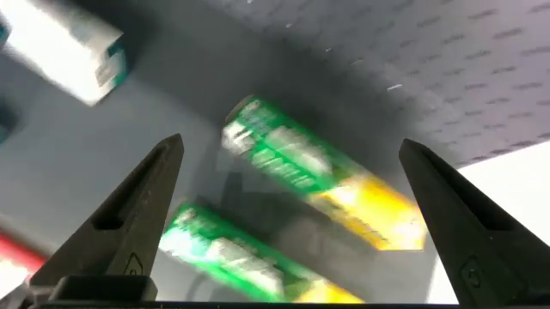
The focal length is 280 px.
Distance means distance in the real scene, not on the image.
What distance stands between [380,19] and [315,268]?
23.2 centimetres

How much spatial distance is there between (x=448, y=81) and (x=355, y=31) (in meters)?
0.10

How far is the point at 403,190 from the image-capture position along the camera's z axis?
0.30 meters

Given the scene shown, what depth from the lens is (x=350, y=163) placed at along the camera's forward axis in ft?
0.79

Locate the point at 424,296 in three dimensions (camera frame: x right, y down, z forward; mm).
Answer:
(151, 141, 276)

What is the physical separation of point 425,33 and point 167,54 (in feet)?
0.80

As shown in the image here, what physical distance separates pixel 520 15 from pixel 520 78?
0.06 meters

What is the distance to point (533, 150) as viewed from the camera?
27.7 centimetres

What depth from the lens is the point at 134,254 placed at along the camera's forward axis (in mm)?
79

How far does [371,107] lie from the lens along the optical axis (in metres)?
0.32

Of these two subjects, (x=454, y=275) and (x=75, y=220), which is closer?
(x=454, y=275)

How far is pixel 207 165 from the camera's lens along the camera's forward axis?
10.31 inches

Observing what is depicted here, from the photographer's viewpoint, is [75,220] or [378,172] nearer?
[75,220]

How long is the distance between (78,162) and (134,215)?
0.660 ft

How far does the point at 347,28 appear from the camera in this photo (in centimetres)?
26.9

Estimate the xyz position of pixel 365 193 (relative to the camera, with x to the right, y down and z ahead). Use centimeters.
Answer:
(7.7, 3.2, 23.4)

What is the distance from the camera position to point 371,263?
0.27 m

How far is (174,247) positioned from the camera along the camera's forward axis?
0.633ft

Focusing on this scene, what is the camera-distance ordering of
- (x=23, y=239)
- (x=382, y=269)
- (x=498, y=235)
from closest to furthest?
(x=498, y=235) → (x=23, y=239) → (x=382, y=269)

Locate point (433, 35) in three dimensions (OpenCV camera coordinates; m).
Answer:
(0.136, -0.101, 0.235)

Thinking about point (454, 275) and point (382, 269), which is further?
point (382, 269)

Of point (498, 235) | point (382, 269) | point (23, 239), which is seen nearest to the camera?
point (498, 235)

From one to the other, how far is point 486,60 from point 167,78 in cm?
28.7
